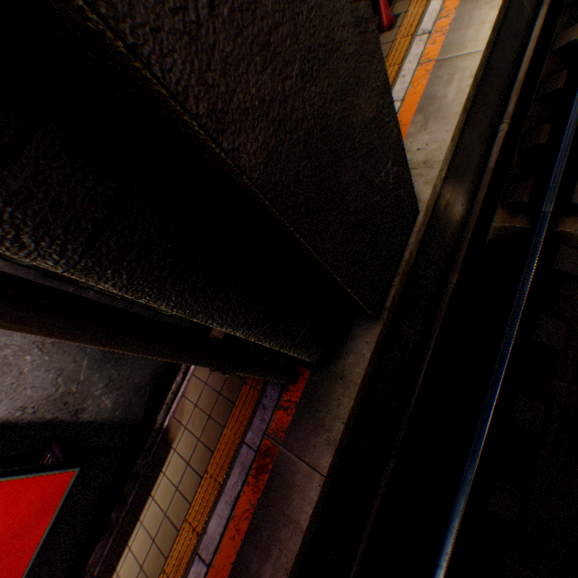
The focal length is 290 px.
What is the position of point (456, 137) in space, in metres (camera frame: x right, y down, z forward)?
(2.38, -2.15, 4.11)

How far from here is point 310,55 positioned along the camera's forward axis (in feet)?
5.04

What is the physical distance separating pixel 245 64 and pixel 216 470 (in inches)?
170

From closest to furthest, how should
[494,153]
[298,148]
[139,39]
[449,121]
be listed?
[139,39]
[298,148]
[449,121]
[494,153]

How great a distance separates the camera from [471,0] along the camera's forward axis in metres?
4.55

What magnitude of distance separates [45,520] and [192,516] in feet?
5.16

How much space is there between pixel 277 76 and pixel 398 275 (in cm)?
272

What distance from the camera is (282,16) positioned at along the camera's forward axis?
4.38 ft

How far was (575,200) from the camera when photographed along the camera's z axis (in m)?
3.84

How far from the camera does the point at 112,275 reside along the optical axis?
4.82ft

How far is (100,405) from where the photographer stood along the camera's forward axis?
384 centimetres

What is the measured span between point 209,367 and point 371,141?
90.7 inches

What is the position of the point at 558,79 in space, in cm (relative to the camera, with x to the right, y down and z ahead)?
(422, -329, 452)

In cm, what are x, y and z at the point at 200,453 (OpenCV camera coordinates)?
(-125, 231, 405)

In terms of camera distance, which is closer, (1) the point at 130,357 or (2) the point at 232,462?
(2) the point at 232,462

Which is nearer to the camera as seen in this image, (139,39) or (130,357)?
(139,39)

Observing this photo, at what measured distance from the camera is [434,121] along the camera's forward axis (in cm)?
410

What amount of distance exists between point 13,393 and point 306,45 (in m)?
4.18

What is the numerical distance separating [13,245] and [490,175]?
5571 millimetres

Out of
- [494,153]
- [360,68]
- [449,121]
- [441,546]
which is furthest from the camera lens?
[494,153]

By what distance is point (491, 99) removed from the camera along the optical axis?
4.68 m

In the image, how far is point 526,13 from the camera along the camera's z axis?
16.5 feet

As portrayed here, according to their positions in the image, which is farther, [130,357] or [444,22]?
[444,22]
